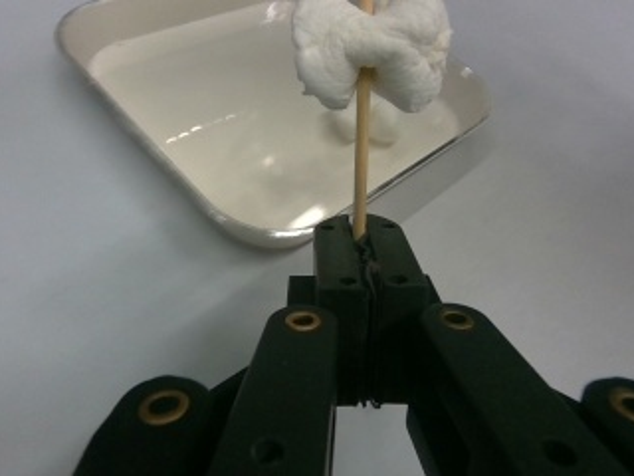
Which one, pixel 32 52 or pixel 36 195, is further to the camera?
pixel 32 52

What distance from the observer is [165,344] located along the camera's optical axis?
0.127m

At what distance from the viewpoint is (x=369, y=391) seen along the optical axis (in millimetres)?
84

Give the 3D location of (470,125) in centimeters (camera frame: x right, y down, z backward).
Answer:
(7.1, -5.2, -19.8)

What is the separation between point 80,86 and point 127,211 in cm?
7.3

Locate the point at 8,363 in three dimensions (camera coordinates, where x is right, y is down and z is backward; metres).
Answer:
(-0.085, 0.035, -0.116)

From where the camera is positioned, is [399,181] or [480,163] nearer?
[399,181]

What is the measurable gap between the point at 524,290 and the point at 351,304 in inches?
4.32

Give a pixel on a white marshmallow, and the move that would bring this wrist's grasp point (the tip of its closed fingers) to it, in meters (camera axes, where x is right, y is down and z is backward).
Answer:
[373,46], offset (0.004, -0.052, 0.010)

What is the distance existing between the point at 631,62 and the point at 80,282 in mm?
354

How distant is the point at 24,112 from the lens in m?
0.168

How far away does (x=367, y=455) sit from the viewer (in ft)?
0.393

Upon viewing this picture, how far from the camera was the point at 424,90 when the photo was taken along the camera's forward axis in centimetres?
11.5

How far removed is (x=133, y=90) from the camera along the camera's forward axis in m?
0.183

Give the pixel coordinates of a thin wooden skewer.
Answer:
(361, 157)

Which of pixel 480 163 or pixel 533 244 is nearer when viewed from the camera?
pixel 533 244

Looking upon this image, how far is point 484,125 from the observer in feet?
0.713

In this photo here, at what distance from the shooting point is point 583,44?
0.961 feet

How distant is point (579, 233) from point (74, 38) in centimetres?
23.0
